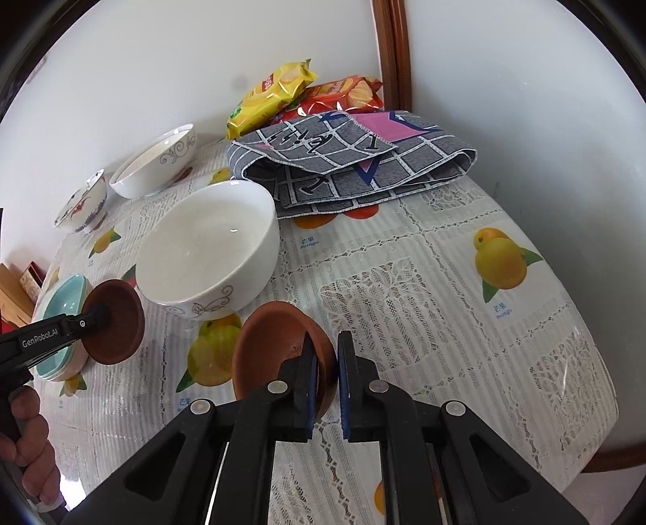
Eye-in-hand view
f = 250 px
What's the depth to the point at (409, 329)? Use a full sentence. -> The camera is separated from the point at (409, 329) by 16.2 cm.
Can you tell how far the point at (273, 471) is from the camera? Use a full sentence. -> The camera depth at the point at (273, 471) is 11.7 cm.
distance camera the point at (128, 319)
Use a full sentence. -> From the viewpoint of this photo, the point at (128, 319) is 15.1 cm away.
